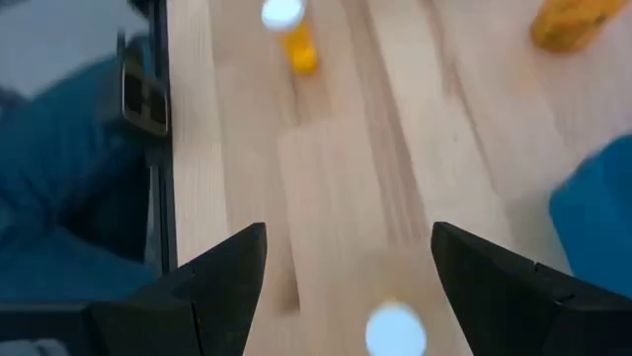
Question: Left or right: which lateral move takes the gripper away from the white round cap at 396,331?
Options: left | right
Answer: left

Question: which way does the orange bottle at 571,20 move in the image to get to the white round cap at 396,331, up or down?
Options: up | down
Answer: down

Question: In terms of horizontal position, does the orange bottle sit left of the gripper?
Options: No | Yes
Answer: No

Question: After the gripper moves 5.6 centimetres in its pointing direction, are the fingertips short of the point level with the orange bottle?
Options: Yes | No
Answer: Yes

